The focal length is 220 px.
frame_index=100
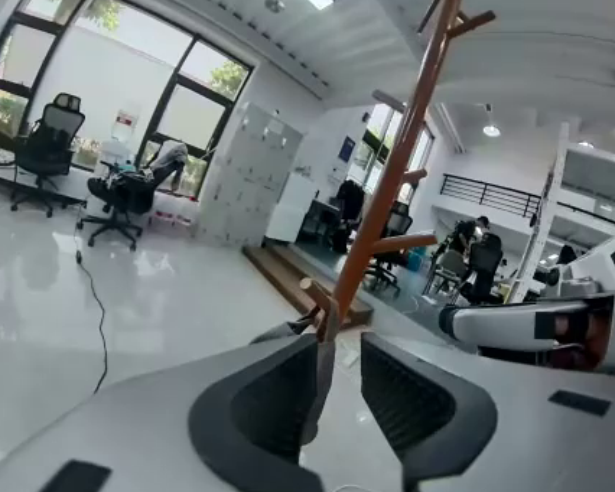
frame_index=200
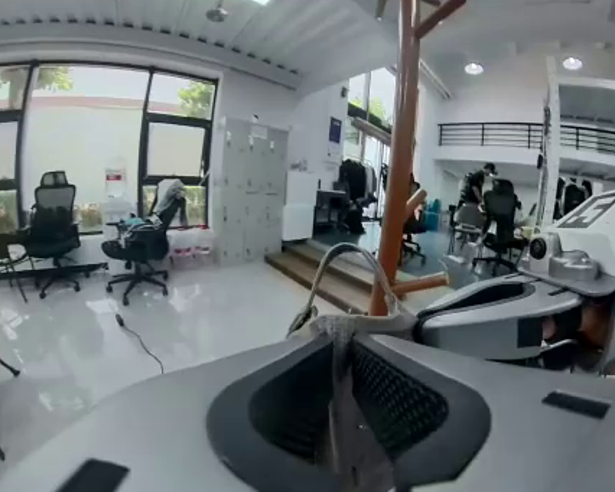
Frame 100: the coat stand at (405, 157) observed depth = 0.3 meters
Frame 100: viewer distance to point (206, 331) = 1.4 meters
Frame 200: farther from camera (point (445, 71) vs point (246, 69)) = Point (445, 71)
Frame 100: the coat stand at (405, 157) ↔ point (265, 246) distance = 3.2 meters
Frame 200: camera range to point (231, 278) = 2.6 meters
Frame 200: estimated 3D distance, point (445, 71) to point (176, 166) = 7.9 meters
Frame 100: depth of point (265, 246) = 3.4 meters
